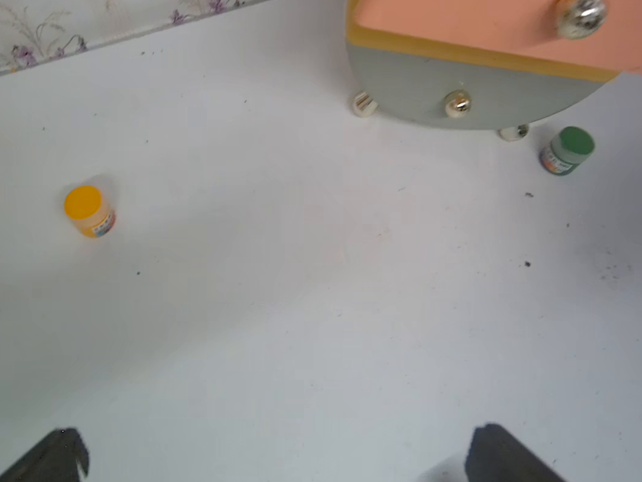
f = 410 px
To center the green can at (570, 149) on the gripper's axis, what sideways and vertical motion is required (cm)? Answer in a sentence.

In the tool frame, pointing the fingers straight at the green can at (570, 149) calls for a shift of 27.6 cm right and 3.5 cm down.

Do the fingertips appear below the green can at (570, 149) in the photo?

Yes.

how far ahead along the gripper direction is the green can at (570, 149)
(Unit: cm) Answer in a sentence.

The forward offset of the green can at (570, 149) from the gripper's fingertips along the gripper's axis is 30.5 cm.

